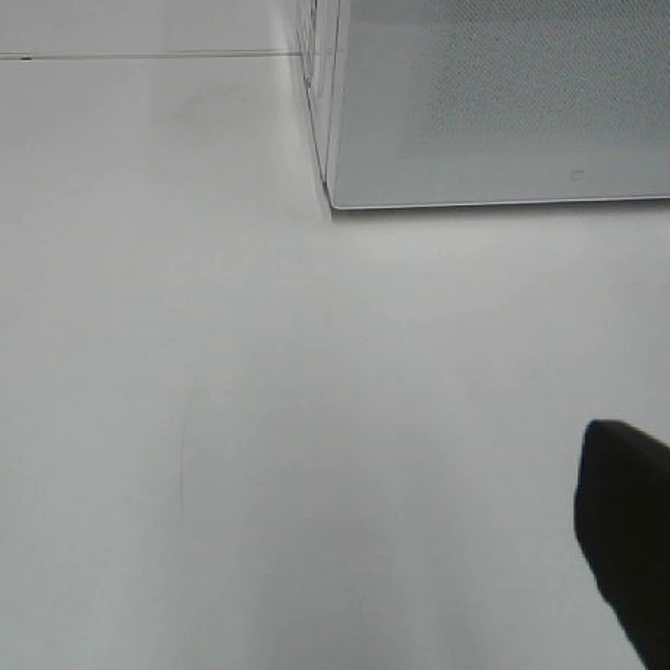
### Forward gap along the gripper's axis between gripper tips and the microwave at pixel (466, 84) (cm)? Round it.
Looks like 38 centimeters.

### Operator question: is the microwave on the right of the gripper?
Yes

